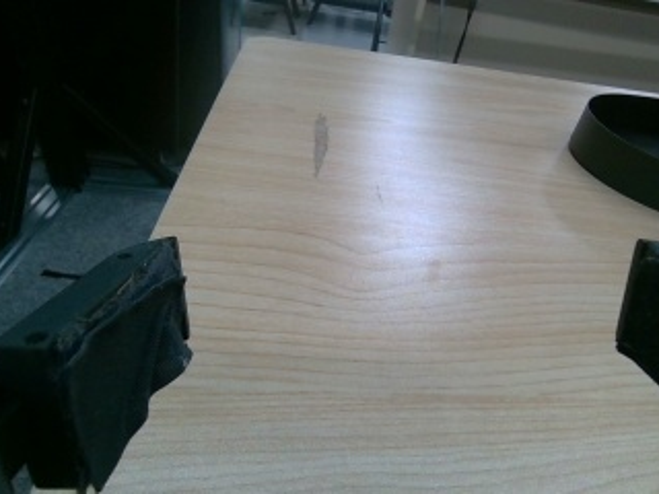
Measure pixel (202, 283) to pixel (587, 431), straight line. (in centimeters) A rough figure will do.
15 cm
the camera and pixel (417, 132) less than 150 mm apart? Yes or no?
no
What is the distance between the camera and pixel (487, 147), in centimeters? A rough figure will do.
33 cm
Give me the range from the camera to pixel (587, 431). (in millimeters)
150 mm
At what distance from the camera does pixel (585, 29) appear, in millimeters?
1200 mm
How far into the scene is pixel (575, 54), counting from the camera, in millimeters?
1240 mm
